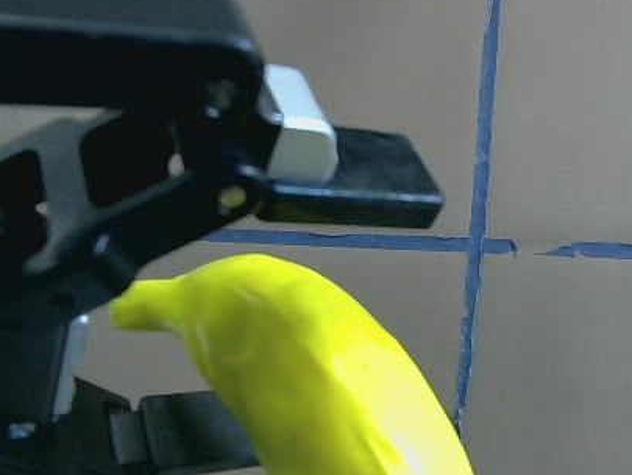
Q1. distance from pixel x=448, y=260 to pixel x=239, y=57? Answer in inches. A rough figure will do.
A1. That's roughly 14 inches.

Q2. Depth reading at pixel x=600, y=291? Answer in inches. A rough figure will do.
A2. 17 inches.

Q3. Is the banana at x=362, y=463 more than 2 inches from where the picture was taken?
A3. yes

